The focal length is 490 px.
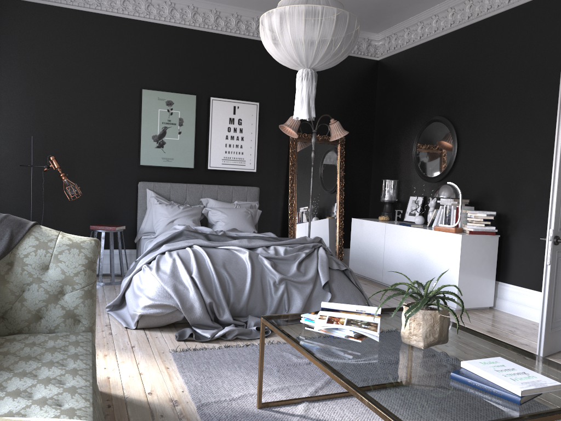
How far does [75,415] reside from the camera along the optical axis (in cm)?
180

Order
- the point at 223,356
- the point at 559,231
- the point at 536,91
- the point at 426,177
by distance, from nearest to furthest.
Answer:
the point at 223,356 → the point at 559,231 → the point at 536,91 → the point at 426,177

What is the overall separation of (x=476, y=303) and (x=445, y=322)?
3.57m

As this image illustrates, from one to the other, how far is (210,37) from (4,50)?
2701 mm

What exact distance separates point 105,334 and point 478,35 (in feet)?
18.2

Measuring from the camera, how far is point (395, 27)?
760 cm

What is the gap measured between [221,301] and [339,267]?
1.39 meters

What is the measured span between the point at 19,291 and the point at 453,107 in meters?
5.68

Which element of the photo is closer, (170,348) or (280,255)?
(170,348)

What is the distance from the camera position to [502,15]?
19.0 ft

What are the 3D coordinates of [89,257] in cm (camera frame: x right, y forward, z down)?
(-115, 292, 23)

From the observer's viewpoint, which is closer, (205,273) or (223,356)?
(223,356)

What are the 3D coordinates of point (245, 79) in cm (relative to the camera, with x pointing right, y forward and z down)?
(-53, 736, -213)

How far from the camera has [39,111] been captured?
6346mm

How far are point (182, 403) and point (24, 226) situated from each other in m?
1.40

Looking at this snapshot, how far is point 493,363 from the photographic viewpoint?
6.76ft

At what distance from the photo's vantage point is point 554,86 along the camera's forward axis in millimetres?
5127

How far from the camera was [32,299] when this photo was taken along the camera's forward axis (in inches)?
109

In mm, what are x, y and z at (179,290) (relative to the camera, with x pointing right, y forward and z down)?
(-896, 4329, 629)

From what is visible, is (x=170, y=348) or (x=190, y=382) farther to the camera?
(x=170, y=348)

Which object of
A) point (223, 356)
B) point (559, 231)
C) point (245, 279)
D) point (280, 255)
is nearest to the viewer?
point (223, 356)

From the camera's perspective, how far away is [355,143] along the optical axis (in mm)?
8164

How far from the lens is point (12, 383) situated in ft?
6.71
